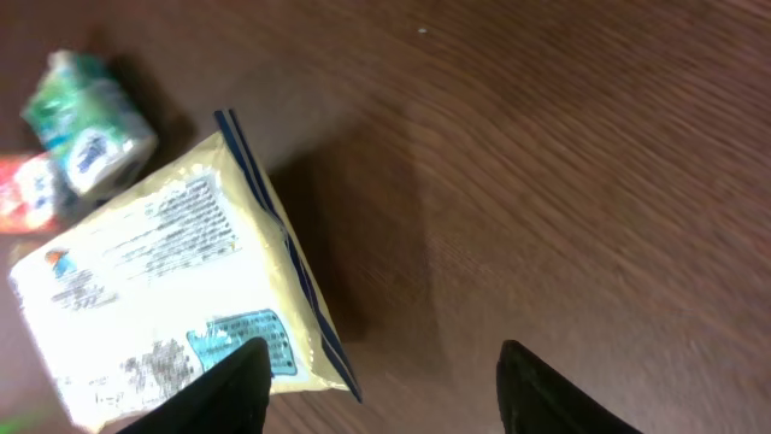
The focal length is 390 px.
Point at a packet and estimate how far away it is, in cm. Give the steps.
Location: (94, 133)
Opposite edges: (48, 149), (125, 95)
Span in pixels = sqrt((125 - 48)**2 + (149 - 95)**2) = 94 px
Physical span ~ 5.6 cm
Depth = focal length * physical span / span in pixels = 390 * 5.6 / 94 = 23.2 cm
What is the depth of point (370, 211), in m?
0.193
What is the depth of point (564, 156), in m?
0.160
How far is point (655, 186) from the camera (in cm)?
14.9
